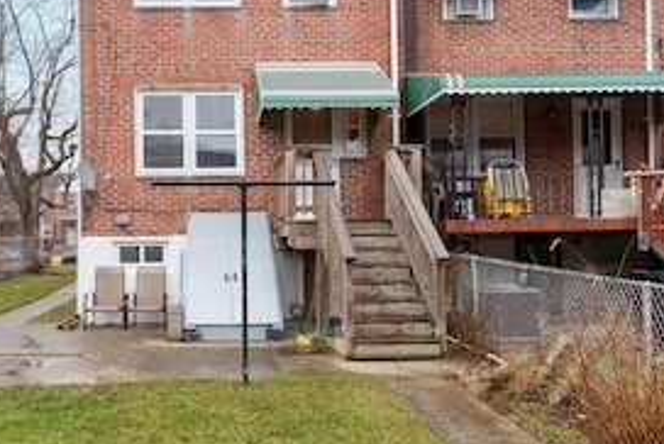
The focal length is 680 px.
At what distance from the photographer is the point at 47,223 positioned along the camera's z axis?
231 ft

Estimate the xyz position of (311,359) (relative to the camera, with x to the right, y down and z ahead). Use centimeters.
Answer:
(-31, 178, 875)

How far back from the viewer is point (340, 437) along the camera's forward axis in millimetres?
5464

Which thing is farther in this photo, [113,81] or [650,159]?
[650,159]

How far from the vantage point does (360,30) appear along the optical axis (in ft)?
42.1

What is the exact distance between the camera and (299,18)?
12611mm

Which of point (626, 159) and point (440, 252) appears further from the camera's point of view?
point (626, 159)

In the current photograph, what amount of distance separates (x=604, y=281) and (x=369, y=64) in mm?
7124

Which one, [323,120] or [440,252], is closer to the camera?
[440,252]

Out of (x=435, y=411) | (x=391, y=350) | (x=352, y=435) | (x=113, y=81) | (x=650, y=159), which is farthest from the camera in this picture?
(x=650, y=159)

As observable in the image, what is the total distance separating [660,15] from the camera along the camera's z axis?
48.5 feet

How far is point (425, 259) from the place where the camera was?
9511mm

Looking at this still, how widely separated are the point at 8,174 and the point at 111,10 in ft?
65.7

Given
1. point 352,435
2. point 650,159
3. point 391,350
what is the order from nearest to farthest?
1. point 352,435
2. point 391,350
3. point 650,159

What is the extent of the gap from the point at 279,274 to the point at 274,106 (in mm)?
2874

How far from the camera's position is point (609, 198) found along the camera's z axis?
498 inches

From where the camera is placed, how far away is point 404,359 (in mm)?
8715

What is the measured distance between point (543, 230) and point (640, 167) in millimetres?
3126

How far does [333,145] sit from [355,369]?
5463 millimetres

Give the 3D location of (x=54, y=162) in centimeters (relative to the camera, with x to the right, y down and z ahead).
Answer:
(-1308, -281, 3060)

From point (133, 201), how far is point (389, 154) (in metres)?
4.52

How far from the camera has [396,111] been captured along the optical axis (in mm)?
12260

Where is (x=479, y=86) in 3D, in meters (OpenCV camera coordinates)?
(2.31, -2.19, 11.71)
